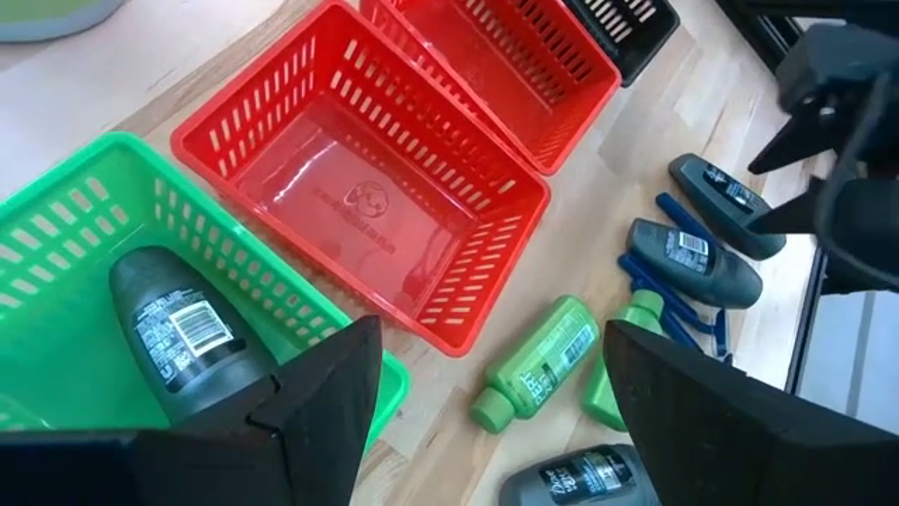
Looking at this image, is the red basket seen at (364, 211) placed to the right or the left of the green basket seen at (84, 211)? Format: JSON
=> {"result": "right"}
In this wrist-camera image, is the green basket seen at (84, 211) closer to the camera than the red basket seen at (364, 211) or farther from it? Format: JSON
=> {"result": "closer"}
